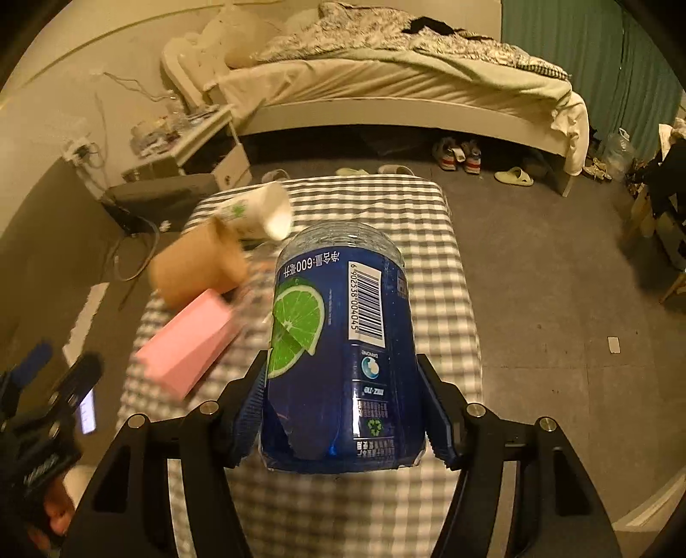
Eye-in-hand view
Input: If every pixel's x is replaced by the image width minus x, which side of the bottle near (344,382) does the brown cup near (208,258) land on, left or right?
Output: Right
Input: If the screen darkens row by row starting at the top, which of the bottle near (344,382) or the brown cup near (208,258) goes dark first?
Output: The brown cup
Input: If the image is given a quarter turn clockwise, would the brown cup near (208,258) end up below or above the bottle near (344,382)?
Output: Above
